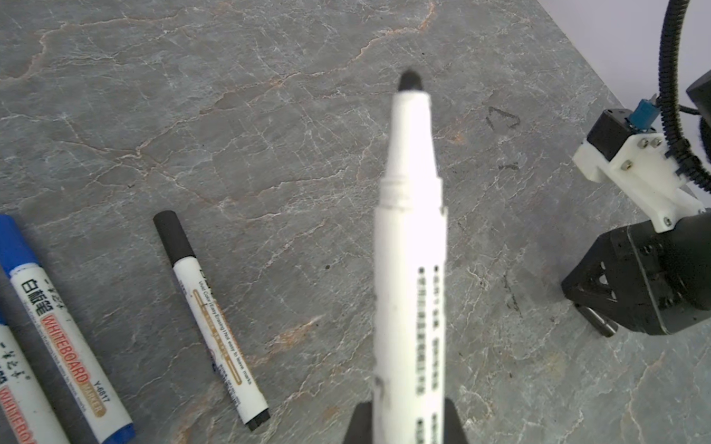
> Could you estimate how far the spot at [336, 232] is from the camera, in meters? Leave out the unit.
0.278
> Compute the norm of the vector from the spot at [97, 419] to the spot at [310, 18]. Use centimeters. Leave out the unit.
35.6
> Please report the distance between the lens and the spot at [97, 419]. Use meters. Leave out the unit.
0.190
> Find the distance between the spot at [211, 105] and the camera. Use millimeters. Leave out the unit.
303
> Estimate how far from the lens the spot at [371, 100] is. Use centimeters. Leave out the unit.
34.9
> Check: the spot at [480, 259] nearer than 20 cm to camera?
No.
